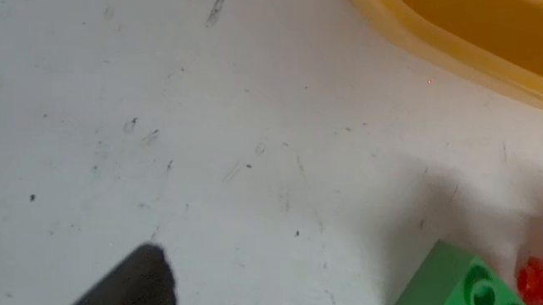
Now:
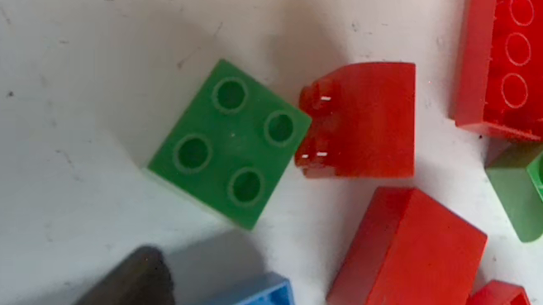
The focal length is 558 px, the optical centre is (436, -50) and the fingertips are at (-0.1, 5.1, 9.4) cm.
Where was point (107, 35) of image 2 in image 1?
[369, 189]
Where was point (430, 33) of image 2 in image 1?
out of view
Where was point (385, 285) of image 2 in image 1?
out of view
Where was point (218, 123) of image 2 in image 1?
out of view
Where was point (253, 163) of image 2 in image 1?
out of view
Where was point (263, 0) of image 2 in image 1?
[492, 168]
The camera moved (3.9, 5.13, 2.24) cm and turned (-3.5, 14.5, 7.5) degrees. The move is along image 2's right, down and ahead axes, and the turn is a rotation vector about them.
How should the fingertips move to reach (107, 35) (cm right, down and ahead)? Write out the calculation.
Same point in image 1: (369, 189)
Lens distortion: small
Corrected for the turn = (369, 189) rotated by (3.5, -14.5, -7.5) degrees = (254, 178)
Shift in x = 254 - 107 = 147 px
Pixels from centre = 254 - 436 = -182 px
Depth = (focal length * move right - pixels from centre * move ahead) / shift = (558 * 3.9 - (-182) * 2.24) / 147 = (2176.2 - (-407.68)) / 147 = 2583.88 / 147 = 17.6 cm
Right of the camera: about -10.4 cm
Down from the camera: about 2.5 cm
Offset = (right, down, depth) - fingertips = (-10.4, 2.5, 17.6) - (-0.1, 5.1, 9.4) = (-10.3, -2.6, 8.2) cm
Between the fingers? no
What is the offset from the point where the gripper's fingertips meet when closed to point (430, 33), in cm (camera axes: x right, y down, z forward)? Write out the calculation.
Same point in image 1: out of view, so can't triangulate
Depth by eye: about 23.6 cm
Right of the camera: about -0.2 cm
Down from the camera: about 3.3 cm
Offset = (right, down, depth) - fingertips = (-0.2, 3.3, 23.6) - (-0.1, 5.1, 9.4) = (-0.1, -1.8, 14.2) cm
Between the fingers? no
